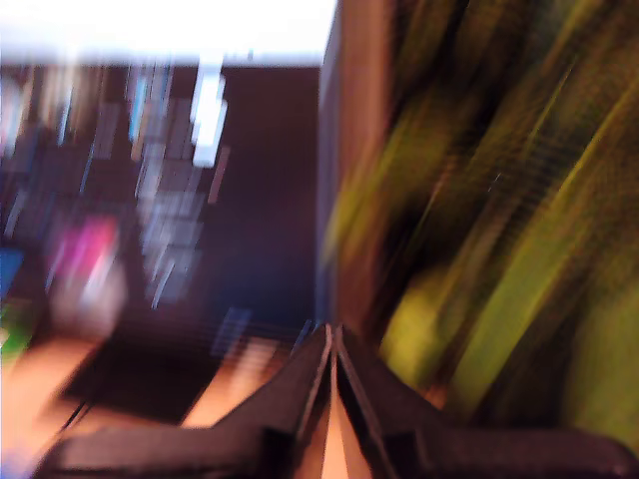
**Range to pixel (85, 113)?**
Depth: 44.6 centimeters.

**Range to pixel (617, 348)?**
Depth: 34.9 centimeters.

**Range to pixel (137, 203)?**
Depth: 46.2 centimeters.

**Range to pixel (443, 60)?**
Depth: 43.8 centimeters.

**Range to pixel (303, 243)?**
Depth: 42.5 centimeters.

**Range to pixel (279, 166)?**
Depth: 40.8 centimeters.

